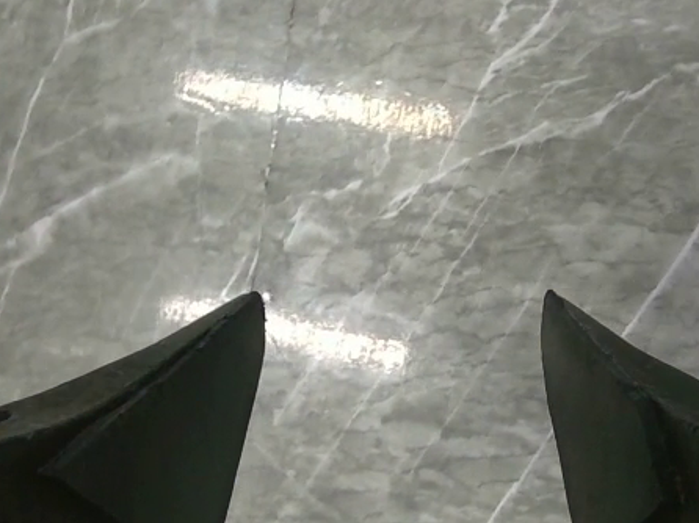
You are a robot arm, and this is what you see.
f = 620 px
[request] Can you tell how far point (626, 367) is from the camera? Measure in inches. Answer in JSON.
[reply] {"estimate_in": 3.7}
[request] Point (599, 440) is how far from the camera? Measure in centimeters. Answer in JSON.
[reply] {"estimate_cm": 9.6}
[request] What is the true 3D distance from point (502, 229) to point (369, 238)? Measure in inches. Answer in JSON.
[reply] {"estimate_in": 2.3}
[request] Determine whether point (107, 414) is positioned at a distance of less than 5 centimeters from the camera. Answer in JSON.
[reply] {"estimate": false}
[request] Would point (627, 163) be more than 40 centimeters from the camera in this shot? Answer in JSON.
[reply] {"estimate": false}
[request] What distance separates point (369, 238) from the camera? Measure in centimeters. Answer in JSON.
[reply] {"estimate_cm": 27.3}
